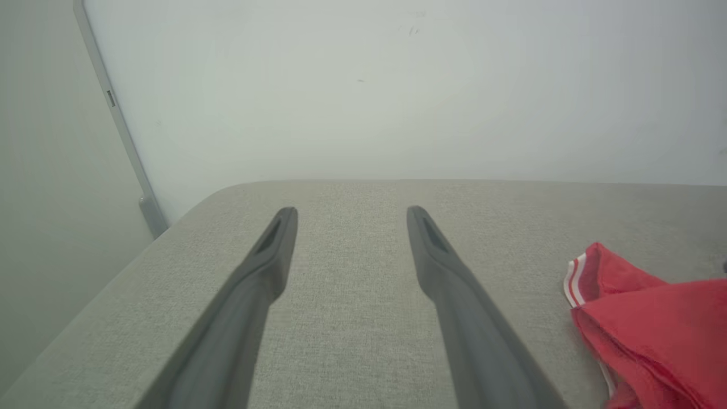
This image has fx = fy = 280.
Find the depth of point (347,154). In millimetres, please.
Around 687 millimetres.
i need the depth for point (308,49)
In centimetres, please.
Around 59.0 centimetres.
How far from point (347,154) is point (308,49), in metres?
Around 0.244 metres.
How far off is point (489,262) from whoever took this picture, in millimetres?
Around 302 millimetres.
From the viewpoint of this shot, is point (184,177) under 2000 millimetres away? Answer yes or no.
Yes.
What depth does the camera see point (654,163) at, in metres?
Around 0.634 metres.
